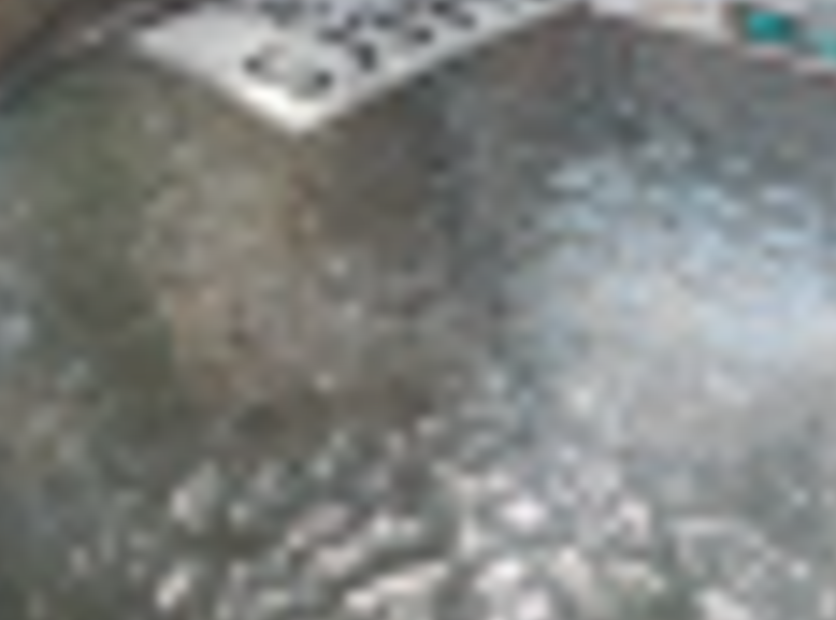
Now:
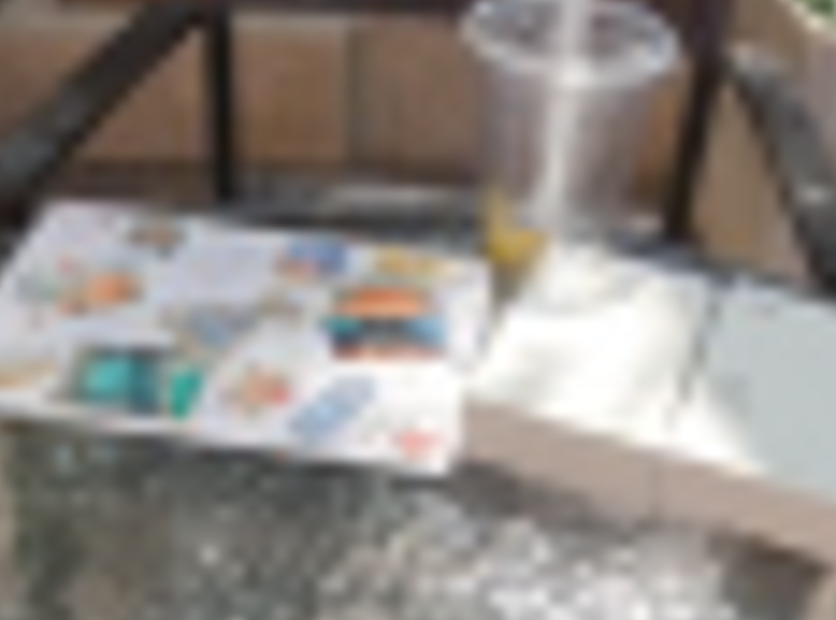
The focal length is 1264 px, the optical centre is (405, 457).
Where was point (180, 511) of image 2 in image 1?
out of view
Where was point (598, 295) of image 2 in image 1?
out of view
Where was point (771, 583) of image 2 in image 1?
out of view
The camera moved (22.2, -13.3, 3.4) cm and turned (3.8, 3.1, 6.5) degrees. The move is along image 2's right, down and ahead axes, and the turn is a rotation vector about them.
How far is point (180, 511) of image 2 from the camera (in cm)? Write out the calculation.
In image 1: out of view, so can't triangulate
Depth ≈ 43.4 cm
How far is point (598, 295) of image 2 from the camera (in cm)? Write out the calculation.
In image 1: out of view, so can't triangulate
Depth ≈ 50.2 cm
